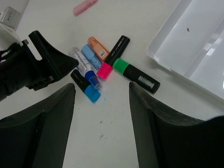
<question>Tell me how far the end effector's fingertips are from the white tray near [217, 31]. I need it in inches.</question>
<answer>About 9.7 inches</answer>
